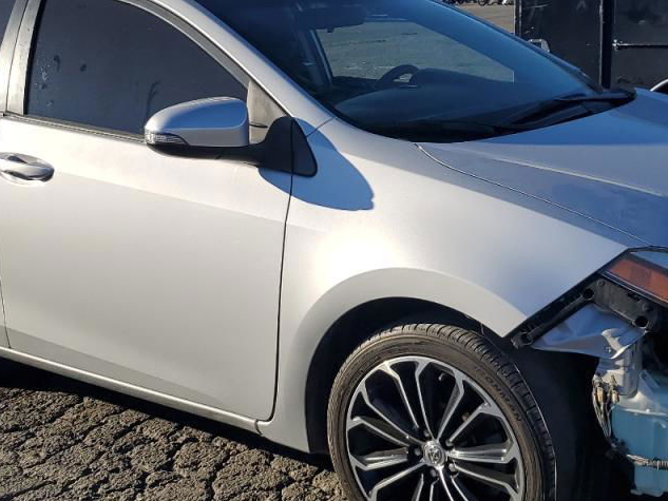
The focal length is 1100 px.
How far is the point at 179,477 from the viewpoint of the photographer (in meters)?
3.83

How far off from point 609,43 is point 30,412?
13.8 ft

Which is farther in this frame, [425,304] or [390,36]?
[390,36]

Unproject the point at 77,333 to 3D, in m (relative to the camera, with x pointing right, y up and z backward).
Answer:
(-0.89, -0.29, -3.80)

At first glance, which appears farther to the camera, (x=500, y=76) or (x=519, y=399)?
(x=500, y=76)

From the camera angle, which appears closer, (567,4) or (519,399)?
(519,399)

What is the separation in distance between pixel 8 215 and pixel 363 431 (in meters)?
1.54

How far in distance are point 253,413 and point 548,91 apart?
61.0 inches

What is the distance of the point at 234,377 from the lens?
342 cm

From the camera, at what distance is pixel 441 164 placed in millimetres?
3105

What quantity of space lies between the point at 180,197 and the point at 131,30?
2.28 feet

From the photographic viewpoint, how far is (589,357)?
2959 millimetres

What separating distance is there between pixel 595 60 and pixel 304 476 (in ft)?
13.0

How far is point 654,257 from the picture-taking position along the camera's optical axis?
2783 mm

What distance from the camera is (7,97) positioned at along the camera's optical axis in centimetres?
395

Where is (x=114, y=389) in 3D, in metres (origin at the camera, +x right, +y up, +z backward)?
(-0.77, -0.49, -3.84)

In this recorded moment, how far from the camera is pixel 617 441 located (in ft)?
9.31

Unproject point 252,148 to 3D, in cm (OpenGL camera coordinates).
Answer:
(-24, 31, -329)

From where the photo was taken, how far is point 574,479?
2884 mm

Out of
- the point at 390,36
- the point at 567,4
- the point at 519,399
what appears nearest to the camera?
the point at 519,399

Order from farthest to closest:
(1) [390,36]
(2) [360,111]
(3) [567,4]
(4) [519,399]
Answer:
(3) [567,4]
(1) [390,36]
(2) [360,111]
(4) [519,399]

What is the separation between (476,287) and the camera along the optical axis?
286cm

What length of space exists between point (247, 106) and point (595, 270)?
1.20 m
